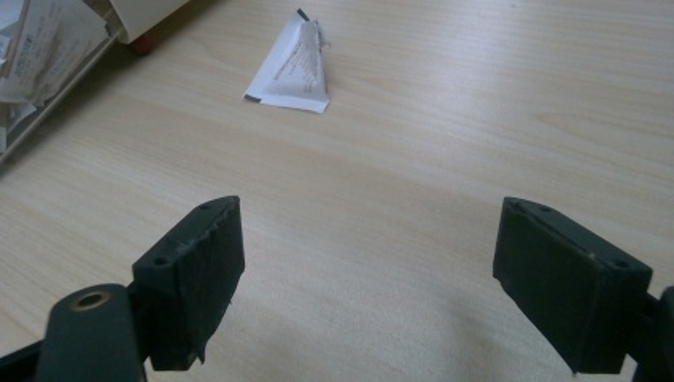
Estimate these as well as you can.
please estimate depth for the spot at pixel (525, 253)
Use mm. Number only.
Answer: 82
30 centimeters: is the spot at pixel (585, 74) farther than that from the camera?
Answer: no
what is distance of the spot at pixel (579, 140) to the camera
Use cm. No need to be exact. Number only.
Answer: 16
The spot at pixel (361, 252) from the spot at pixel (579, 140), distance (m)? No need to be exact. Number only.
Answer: 0.12
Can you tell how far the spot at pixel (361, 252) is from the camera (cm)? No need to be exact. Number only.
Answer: 13
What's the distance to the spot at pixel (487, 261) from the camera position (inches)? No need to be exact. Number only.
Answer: 5
